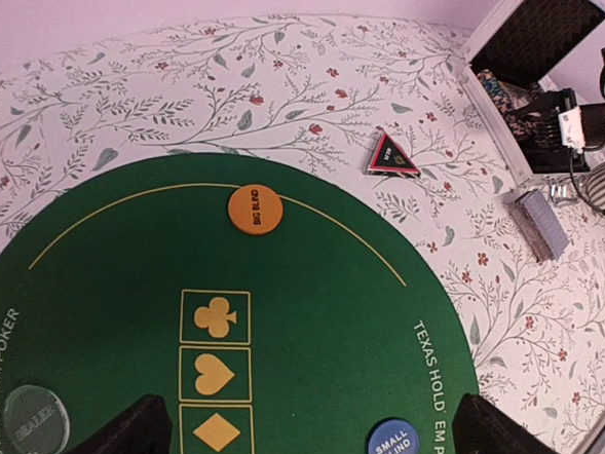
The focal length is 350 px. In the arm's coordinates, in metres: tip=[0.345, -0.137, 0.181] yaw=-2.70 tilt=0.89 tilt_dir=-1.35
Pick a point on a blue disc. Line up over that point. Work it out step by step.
Blue disc: pixel (392, 446)
Spot straight below the gripper: (255, 399)
Error right in the picture ~ 0.113 m
Error up in the picture ~ -0.042 m
Picture right, in the arm's axes = (cos(yaw), sin(yaw)) = (cos(-2.70), sin(-2.70)) = (-0.904, -0.427)
Picture up, in the arm's axes = (-sin(yaw), cos(yaw)) = (0.427, -0.904)
Move = error right * picture right + error up * picture up = 0.113 * (-0.904, -0.427) + (-0.042) * (0.427, -0.904) = (-0.120, -0.010) m
Goal = tip + move = (0.345, -0.137) + (-0.120, -0.010) = (0.225, -0.147) m
Length of the move = sqrt((-0.120)**2 + (-0.010)**2) = 0.120 m
Lined up before moving (within 0.02 m)? 0.120 >= 0.02, so no
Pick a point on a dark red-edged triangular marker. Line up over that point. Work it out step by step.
Dark red-edged triangular marker: pixel (388, 159)
Spot straight below the gripper: (255, 399)
Error right in the picture ~ 0.127 m
Error up in the picture ~ 0.236 m
Picture right, in the arm's axes = (cos(yaw), sin(yaw)) = (cos(-2.70), sin(-2.70)) = (-0.904, -0.427)
Picture up, in the arm's axes = (-sin(yaw), cos(yaw)) = (0.427, -0.904)
Move = error right * picture right + error up * picture up = 0.127 * (-0.904, -0.427) + 0.236 * (0.427, -0.904) = (-0.014, -0.268) m
Goal = tip + move = (0.345, -0.137) + (-0.014, -0.268) = (0.331, -0.405) m
Length of the move = sqrt((-0.014)**2 + (-0.268)**2) = 0.268 m
Lined up before moving (within 0.02 m)? 0.268 >= 0.02, so no
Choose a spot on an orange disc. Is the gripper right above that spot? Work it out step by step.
Orange disc: pixel (254, 205)
Spot straight below the gripper: (255, 399)
Error right in the picture ~ -0.009 m
Error up in the picture ~ 0.164 m
Picture right, in the arm's axes = (cos(yaw), sin(yaw)) = (cos(-2.70), sin(-2.70)) = (-0.904, -0.427)
Picture up, in the arm's axes = (-sin(yaw), cos(yaw)) = (0.427, -0.904)
Move = error right * picture right + error up * picture up = -0.009 * (-0.904, -0.427) + 0.164 * (0.427, -0.904) = (0.078, -0.144) m
Goal = tip + move = (0.345, -0.137) + (0.078, -0.144) = (0.423, -0.281) m
Length of the move = sqrt(0.078**2 + (-0.144)**2) = 0.164 m
Lined up (within 0.02 m)? 0.164 >= 0.02, so no
